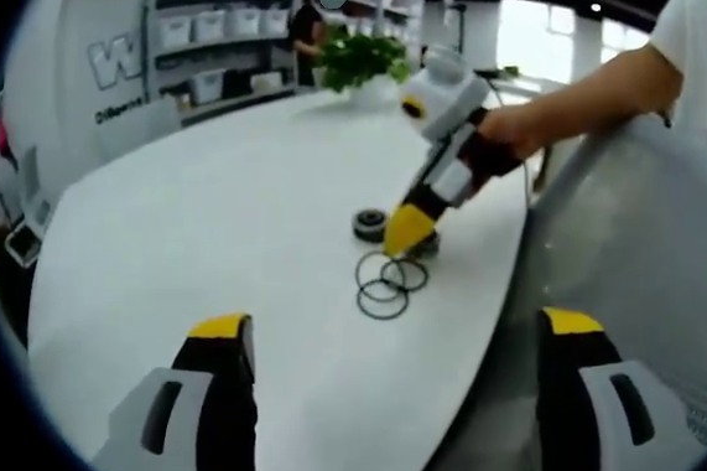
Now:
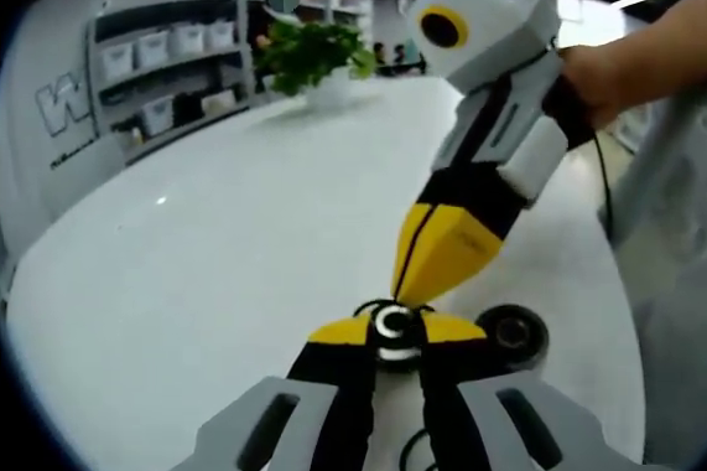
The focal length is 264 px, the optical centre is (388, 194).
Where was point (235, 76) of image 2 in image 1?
[284, 59]
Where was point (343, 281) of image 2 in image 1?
[354, 208]
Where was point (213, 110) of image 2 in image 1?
[261, 89]
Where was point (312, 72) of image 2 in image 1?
[357, 75]
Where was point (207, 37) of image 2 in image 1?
[262, 22]
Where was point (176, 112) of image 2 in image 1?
[225, 85]
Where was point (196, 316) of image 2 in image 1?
[267, 216]
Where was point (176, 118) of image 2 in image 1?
[225, 90]
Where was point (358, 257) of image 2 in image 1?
[365, 199]
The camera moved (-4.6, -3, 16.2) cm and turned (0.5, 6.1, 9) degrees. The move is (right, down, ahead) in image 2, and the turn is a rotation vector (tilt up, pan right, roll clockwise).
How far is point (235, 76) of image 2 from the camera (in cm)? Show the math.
In image 1: (284, 59)
Lens distortion: too large to triangulate
Depth: about 231.4 cm
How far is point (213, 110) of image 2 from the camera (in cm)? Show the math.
In image 1: (261, 89)
Lens distortion: too large to triangulate
Depth: about 190.3 cm
